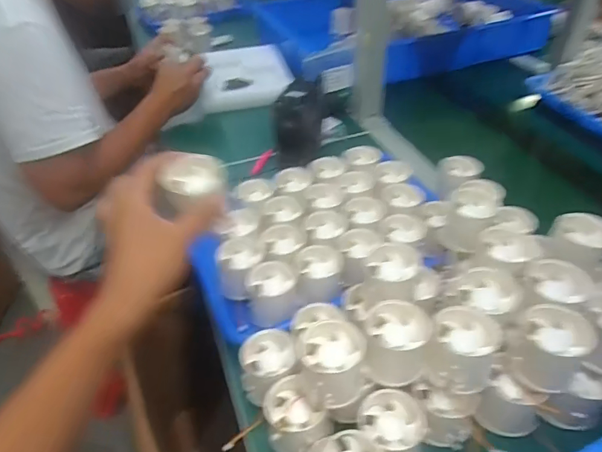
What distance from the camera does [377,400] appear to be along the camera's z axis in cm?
39.4

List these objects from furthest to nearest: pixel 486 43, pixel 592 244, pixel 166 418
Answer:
1. pixel 166 418
2. pixel 486 43
3. pixel 592 244

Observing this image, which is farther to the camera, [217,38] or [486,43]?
[217,38]

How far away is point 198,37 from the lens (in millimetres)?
1171

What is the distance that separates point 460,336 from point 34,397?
323 mm

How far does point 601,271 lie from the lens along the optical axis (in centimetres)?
46.7

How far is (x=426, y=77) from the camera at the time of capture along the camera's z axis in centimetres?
98.6

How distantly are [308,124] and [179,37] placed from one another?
0.645m

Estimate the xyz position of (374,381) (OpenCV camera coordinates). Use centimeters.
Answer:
(6.4, 13.5, 39.8)

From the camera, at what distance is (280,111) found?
672mm

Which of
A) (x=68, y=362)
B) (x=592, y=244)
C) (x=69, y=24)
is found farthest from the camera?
(x=69, y=24)

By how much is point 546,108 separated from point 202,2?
991mm

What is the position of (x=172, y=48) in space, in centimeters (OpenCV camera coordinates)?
(-28.1, -39.1, 100.7)

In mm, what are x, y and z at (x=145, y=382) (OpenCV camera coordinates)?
(-379, 380, 1116)

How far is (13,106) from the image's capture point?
641 mm

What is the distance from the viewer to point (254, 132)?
0.913 m

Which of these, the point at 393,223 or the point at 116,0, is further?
the point at 116,0

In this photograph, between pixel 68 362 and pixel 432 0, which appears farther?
pixel 432 0

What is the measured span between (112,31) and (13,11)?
2.968 ft

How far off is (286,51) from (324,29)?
0.217 metres

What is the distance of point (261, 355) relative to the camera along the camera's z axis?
43.9 cm

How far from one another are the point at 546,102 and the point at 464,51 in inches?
8.62

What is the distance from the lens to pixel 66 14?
1292 mm
